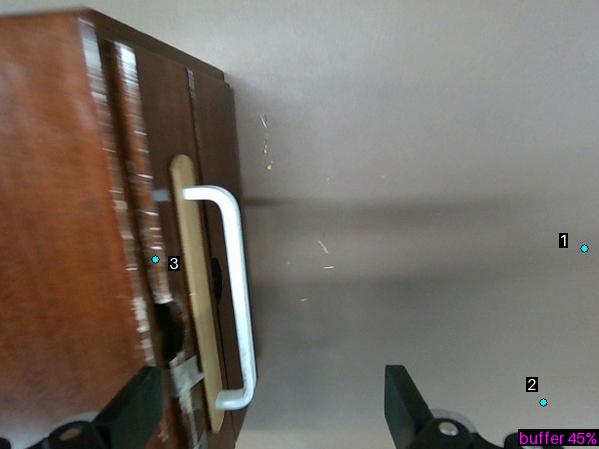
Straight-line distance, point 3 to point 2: 46 cm.
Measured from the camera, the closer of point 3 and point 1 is point 3.
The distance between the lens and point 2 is 43 cm.
